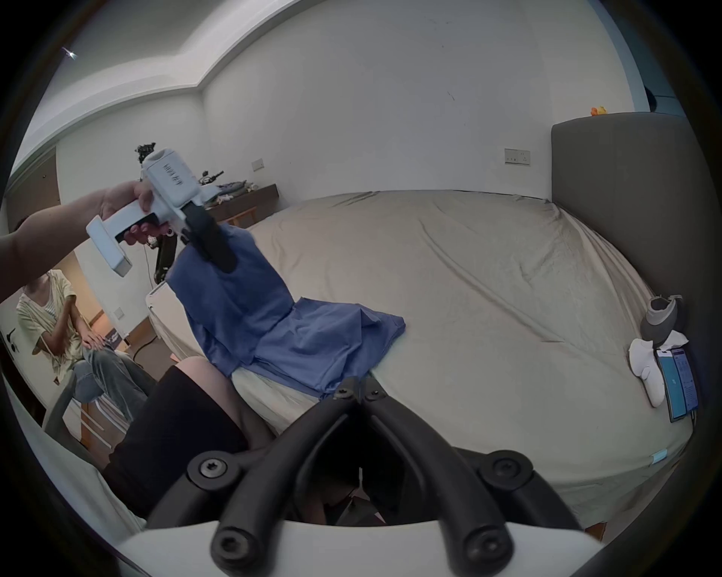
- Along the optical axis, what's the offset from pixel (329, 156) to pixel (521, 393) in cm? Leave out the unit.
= -125.3
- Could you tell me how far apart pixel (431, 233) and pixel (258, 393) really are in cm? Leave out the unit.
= 62.8
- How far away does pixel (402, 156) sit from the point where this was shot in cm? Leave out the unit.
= 124.9
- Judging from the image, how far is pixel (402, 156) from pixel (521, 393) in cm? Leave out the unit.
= 147.5
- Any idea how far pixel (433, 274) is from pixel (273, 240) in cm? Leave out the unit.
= 73.3
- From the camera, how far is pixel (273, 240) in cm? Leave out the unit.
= 89.4
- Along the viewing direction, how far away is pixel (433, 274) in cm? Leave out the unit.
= 45.0
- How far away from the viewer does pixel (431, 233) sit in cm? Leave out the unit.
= 64.6
